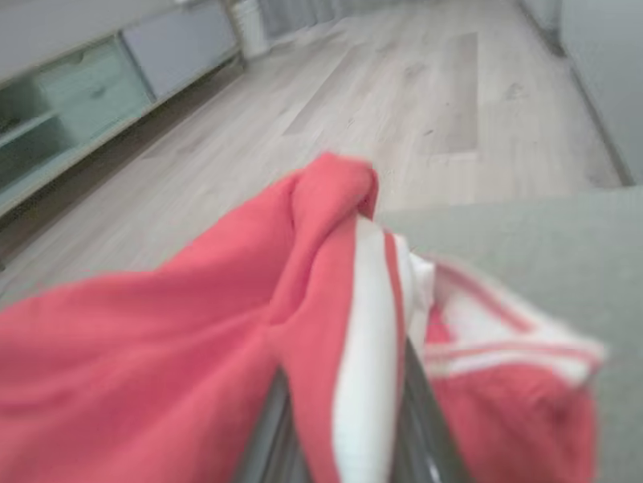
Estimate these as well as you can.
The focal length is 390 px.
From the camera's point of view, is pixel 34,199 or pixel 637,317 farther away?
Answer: pixel 34,199
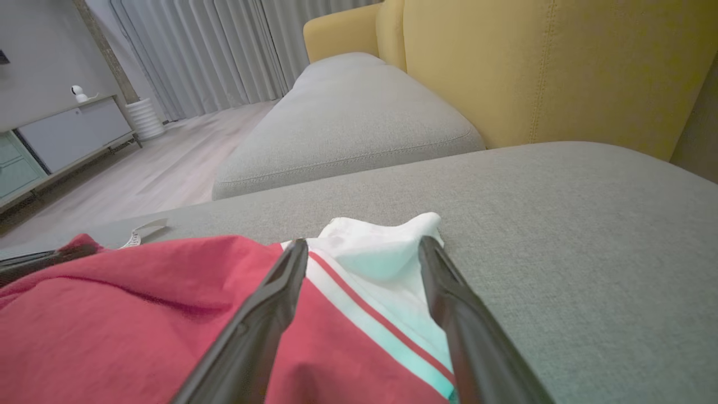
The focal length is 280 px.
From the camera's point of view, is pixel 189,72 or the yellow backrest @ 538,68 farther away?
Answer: pixel 189,72
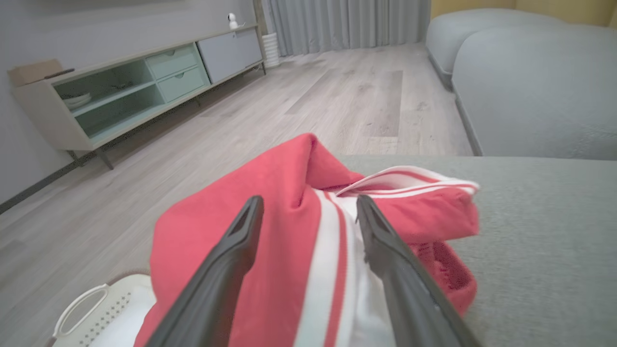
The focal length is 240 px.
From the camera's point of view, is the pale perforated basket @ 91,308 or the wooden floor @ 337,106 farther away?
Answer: wooden floor
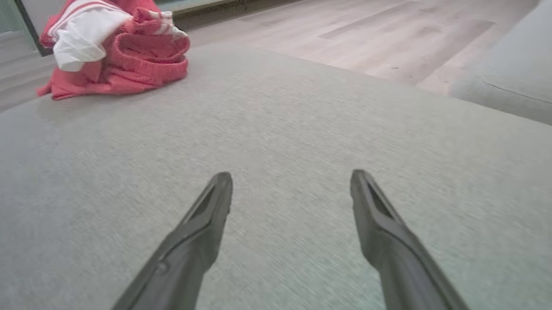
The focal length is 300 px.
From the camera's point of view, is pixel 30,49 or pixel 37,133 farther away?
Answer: pixel 30,49
